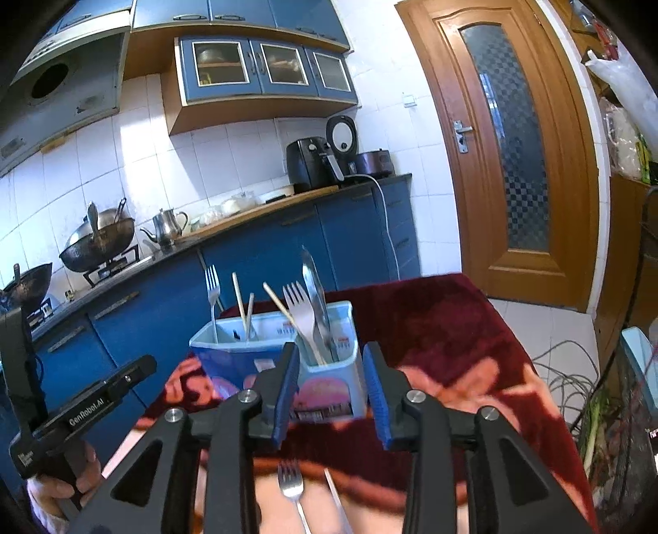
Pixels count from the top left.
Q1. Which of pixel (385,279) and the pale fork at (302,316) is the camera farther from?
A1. pixel (385,279)

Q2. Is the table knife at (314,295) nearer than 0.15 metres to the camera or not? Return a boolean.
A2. false

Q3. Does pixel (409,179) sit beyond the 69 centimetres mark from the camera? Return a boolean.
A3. true

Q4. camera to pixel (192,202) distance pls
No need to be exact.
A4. 103 centimetres

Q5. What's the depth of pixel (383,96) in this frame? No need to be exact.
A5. 119 centimetres

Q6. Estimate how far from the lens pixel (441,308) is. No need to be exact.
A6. 39 centimetres

